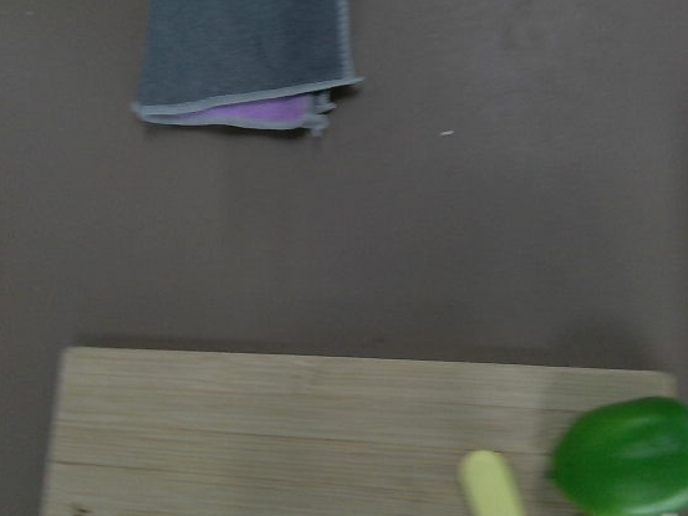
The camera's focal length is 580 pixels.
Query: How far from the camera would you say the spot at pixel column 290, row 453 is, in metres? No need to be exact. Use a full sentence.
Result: Relative to the camera, the spot at pixel column 290, row 453 sits at a depth of 0.31 metres.
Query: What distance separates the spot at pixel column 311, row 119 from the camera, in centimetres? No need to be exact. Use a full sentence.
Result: From where the picture was taken, the spot at pixel column 311, row 119 is about 34 centimetres away.
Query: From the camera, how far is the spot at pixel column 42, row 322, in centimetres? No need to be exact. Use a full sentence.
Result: The spot at pixel column 42, row 322 lies at roughly 36 centimetres from the camera.
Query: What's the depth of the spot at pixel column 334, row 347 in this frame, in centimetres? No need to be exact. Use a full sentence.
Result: Looking through the camera, the spot at pixel column 334, row 347 is about 33 centimetres away.
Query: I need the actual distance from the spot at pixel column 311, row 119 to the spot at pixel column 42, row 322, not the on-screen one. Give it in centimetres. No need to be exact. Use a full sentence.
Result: In the real scene, the spot at pixel column 311, row 119 and the spot at pixel column 42, row 322 are separated by 20 centimetres, point to point.
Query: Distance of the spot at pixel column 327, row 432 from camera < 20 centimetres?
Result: no
